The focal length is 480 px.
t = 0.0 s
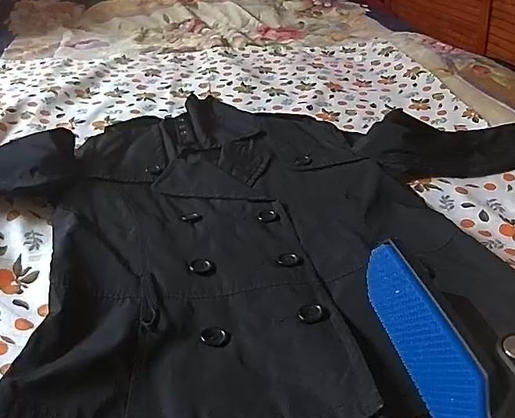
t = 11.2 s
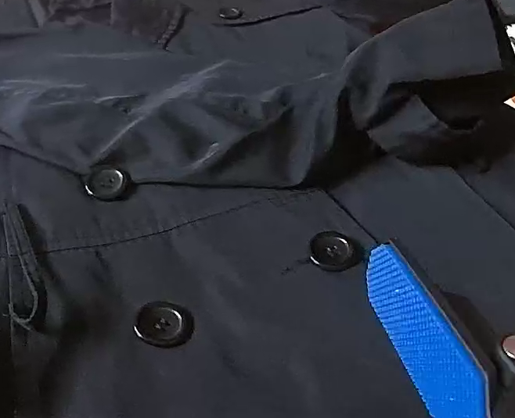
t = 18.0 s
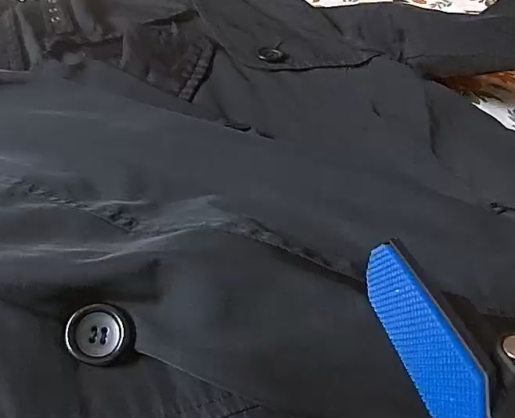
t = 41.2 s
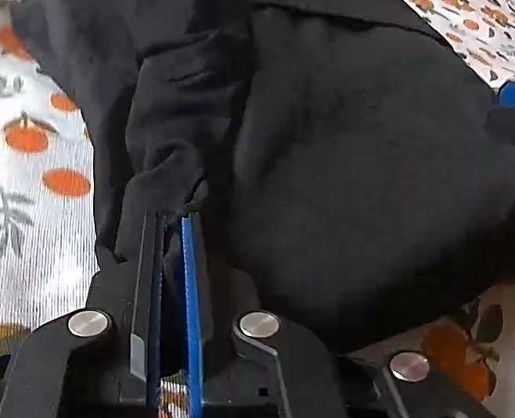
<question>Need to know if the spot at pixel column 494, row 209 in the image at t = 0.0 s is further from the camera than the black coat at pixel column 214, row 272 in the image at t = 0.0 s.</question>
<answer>yes</answer>
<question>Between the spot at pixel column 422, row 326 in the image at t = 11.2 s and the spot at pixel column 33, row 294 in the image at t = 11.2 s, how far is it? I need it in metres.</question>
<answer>0.169</answer>
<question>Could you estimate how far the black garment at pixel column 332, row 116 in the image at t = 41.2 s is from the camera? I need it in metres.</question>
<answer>0.178</answer>
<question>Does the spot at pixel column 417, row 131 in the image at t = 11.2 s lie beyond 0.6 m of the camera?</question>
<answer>no</answer>
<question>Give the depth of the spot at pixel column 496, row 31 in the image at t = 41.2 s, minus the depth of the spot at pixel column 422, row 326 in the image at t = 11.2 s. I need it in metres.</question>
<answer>0.405</answer>
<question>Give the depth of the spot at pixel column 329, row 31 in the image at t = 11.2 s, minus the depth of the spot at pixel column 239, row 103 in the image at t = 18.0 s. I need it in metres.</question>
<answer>0.117</answer>
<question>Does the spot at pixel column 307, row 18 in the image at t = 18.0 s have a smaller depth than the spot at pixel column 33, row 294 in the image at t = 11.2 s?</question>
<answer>no</answer>
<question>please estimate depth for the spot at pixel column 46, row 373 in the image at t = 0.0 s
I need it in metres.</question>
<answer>0.334</answer>
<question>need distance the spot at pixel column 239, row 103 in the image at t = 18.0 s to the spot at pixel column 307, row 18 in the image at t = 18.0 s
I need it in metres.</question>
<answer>0.166</answer>
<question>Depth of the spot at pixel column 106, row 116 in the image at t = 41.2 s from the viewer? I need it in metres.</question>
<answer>0.160</answer>
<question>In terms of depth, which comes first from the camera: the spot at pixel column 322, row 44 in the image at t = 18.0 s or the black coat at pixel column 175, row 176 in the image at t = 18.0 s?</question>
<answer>black coat at pixel column 175, row 176 in the image at t = 18.0 s</answer>
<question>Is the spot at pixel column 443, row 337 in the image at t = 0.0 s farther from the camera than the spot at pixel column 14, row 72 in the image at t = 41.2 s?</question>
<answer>no</answer>
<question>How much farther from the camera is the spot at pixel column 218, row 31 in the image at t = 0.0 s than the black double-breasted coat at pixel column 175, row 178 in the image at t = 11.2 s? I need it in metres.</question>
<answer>1.230</answer>
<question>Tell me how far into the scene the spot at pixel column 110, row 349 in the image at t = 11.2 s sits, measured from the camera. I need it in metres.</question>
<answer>0.197</answer>
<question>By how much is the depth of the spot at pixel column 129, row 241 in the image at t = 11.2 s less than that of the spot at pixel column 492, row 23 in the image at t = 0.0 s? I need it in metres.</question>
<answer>0.983</answer>
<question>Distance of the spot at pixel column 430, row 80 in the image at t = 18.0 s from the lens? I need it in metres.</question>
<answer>0.368</answer>
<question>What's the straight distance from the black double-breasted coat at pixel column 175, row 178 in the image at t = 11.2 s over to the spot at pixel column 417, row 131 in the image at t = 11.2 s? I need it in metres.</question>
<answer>0.143</answer>
